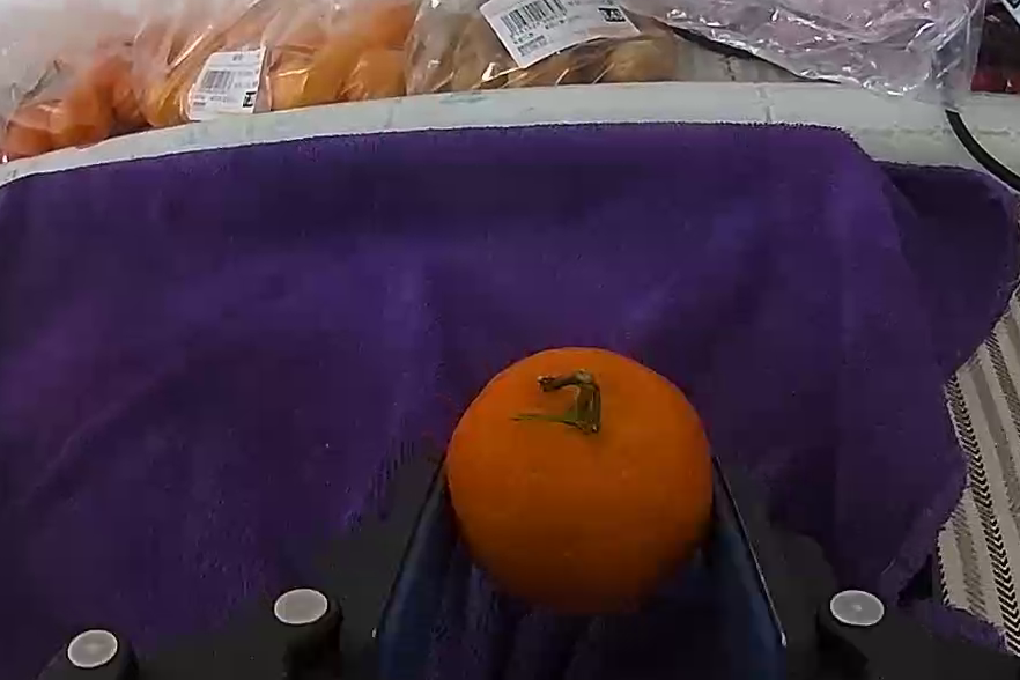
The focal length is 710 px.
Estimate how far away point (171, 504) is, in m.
0.156
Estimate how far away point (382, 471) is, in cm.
15.2
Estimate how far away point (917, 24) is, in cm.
18.2
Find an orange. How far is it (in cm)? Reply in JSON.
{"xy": [579, 456], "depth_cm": 9.6}
